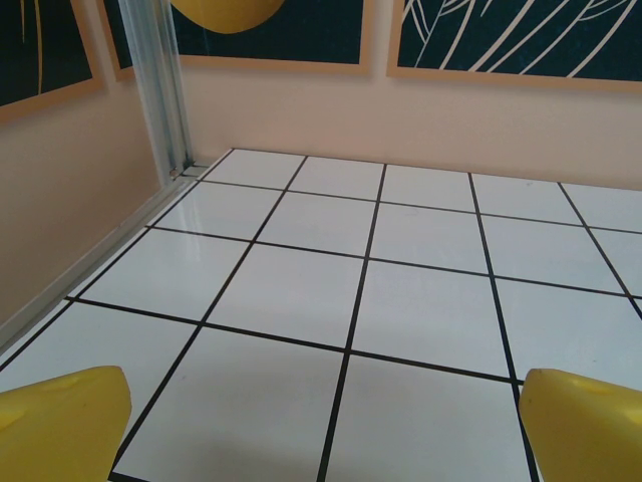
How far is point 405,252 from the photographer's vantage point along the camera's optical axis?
0.339 metres

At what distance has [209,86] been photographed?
1.608ft

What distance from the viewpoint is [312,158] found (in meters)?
0.505

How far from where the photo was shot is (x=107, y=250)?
355 millimetres

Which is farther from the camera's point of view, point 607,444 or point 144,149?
point 144,149

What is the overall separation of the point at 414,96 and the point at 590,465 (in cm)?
43.6

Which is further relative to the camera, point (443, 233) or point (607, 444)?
point (443, 233)

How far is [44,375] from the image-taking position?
23.1 centimetres

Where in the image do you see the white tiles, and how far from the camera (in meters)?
[302, 291], 0.296 meters

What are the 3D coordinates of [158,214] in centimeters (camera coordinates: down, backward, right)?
(-2.8, -38.5, -15.6)

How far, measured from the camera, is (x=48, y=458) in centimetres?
6.8

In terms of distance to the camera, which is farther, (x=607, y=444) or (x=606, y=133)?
(x=606, y=133)

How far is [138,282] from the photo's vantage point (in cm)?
30.2

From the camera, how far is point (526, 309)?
283mm

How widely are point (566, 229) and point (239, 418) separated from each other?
13.25 inches

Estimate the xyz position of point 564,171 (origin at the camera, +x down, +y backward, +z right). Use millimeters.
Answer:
(-84, -458, 286)

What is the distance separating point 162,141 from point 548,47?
0.451 meters

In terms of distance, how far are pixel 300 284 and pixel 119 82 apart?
1.045ft
